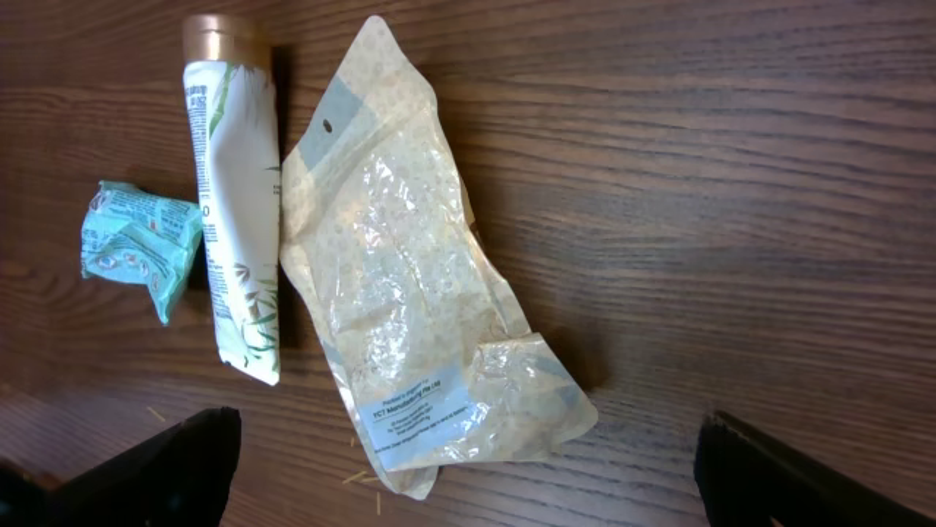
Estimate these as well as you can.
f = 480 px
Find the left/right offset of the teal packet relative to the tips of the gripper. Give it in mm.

Left: 225 mm

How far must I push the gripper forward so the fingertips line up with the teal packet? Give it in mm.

232 mm

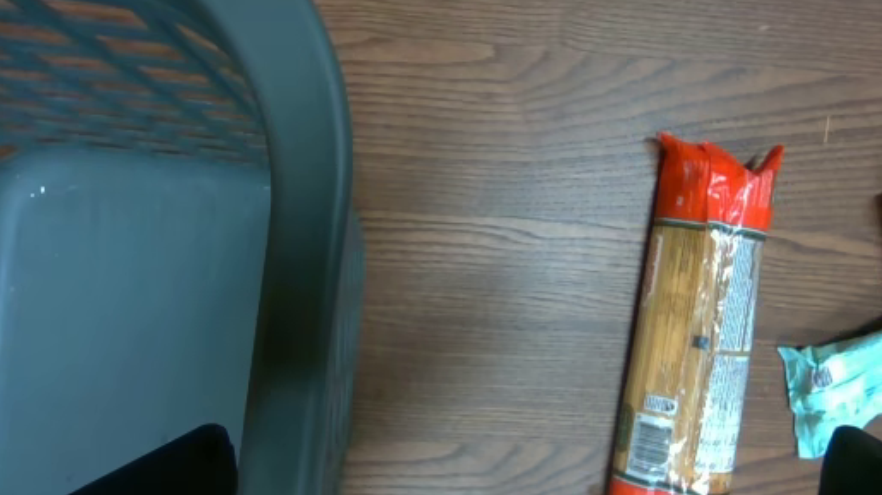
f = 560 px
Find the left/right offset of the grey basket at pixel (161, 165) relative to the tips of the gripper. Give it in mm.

Left: 233 mm

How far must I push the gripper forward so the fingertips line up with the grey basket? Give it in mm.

279 mm

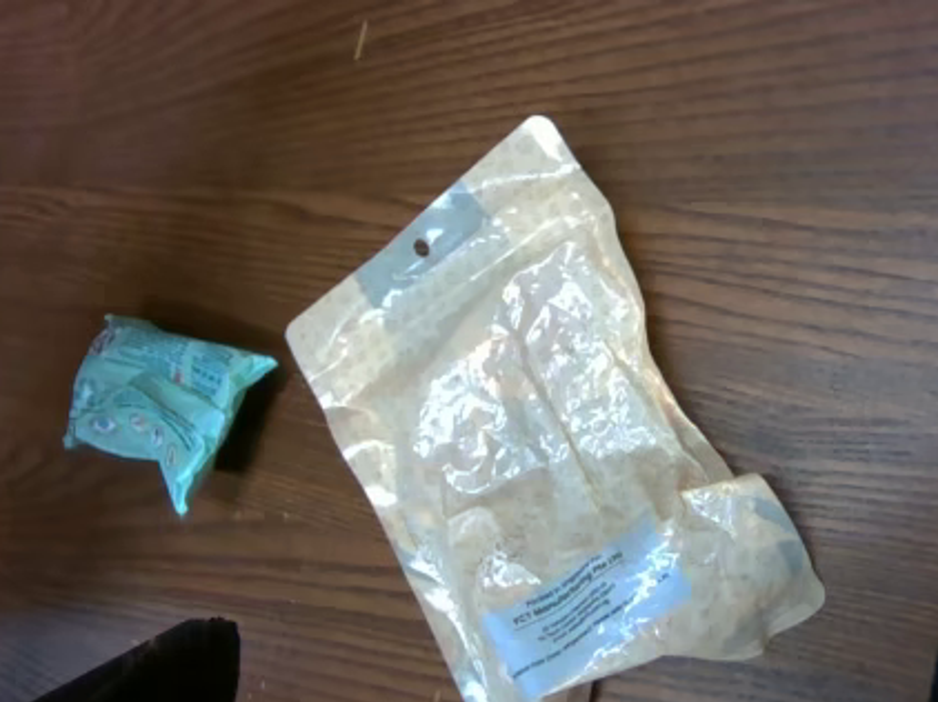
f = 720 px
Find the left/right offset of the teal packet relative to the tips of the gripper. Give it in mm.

Left: 209 mm

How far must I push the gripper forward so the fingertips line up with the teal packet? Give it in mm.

256 mm

